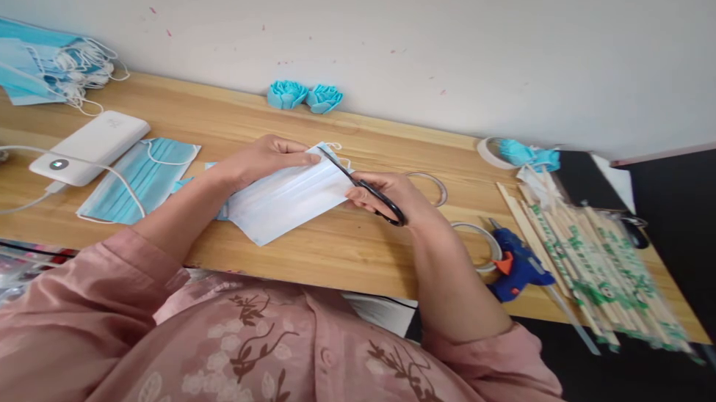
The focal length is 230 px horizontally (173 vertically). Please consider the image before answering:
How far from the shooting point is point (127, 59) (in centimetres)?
25.9

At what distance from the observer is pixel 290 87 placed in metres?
0.35

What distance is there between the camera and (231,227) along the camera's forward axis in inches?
10.94

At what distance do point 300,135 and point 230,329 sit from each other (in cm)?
34.5

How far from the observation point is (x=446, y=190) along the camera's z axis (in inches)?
17.35

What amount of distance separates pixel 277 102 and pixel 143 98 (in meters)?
0.23

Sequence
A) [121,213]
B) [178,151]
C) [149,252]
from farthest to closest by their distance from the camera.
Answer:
[178,151] > [121,213] > [149,252]

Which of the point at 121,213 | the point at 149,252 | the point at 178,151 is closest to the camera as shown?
the point at 149,252

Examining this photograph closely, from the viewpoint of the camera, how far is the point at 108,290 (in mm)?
163

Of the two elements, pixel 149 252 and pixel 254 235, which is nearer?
pixel 149 252

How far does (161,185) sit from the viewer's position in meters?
0.25

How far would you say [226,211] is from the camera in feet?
0.88

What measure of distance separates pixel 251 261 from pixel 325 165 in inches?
7.22

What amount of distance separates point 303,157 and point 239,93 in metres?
0.27

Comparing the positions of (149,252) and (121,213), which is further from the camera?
(121,213)

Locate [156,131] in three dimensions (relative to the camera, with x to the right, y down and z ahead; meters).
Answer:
(-0.305, -0.140, 0.273)

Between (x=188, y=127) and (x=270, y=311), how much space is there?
349 mm

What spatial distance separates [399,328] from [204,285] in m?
0.39

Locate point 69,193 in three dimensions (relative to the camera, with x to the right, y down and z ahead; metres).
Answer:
(-0.373, -0.007, 0.210)

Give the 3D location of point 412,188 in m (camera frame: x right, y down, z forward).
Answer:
(0.058, -0.021, 0.290)

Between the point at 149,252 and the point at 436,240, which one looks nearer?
the point at 149,252

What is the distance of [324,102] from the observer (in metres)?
0.38

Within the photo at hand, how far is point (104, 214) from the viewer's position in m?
0.22
